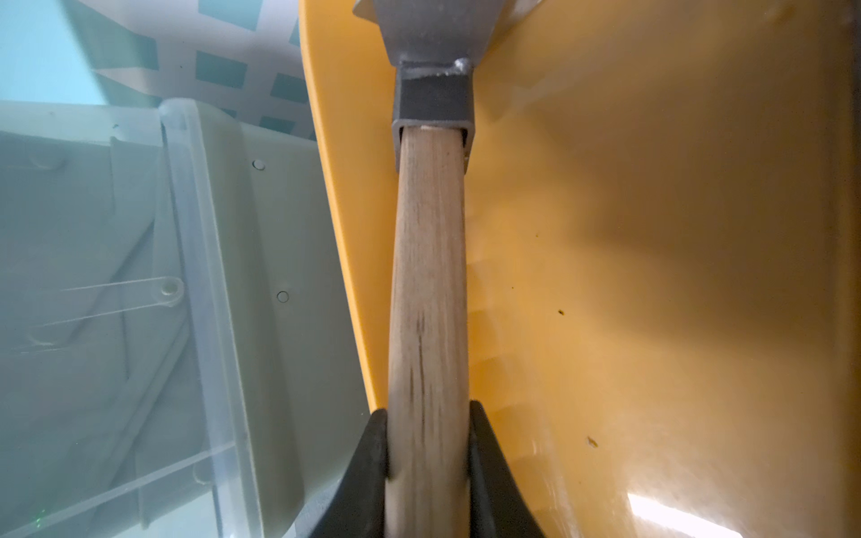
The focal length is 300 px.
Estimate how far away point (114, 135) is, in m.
0.141
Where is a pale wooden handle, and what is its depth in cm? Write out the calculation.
Pixel: (428, 382)
Edge pixels: (390, 332), (466, 332)
Size in the image = 466 - 390 = 76 px
True size ≈ 2.2 cm
Depth = focal length * true size / size in the image = 300 * 2.2 / 76 = 8.7 cm
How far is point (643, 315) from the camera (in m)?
0.104
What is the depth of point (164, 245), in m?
0.140
